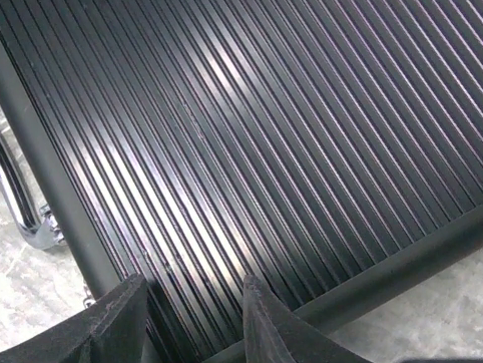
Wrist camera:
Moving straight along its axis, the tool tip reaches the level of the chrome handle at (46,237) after 5.3 centimeters.
